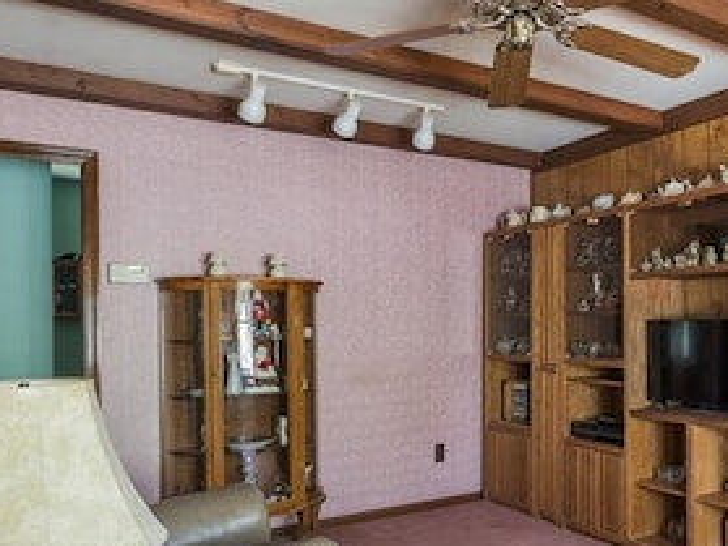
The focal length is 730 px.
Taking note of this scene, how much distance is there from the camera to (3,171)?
5.18 metres

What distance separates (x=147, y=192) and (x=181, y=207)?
0.57 ft

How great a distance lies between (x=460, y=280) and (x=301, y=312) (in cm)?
123

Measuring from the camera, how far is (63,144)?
4146mm

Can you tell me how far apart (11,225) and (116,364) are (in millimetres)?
1529

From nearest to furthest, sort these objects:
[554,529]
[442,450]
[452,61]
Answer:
[452,61]
[554,529]
[442,450]

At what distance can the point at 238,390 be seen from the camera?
411 centimetres

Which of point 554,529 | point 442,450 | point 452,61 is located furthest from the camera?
point 442,450

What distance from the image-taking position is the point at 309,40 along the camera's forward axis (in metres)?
3.15

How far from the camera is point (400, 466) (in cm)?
466

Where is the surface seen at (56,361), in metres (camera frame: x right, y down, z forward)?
(-1.91, 0.61, 5.43)

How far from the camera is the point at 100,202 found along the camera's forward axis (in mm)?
4187

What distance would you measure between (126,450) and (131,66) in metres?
1.90

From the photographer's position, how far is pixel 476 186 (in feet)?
16.4

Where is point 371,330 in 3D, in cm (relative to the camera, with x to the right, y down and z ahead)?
(9, 37, 468)

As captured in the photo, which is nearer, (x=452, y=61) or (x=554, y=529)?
(x=452, y=61)

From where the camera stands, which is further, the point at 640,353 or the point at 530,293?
the point at 530,293

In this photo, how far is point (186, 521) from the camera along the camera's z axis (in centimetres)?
248

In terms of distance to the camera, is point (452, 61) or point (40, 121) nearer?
point (452, 61)

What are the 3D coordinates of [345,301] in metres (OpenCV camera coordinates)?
(-0.07, 0.19, 4.63)

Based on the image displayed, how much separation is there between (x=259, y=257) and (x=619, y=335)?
2.10m

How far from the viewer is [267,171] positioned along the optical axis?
4523 mm

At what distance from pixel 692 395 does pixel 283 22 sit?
2523 mm
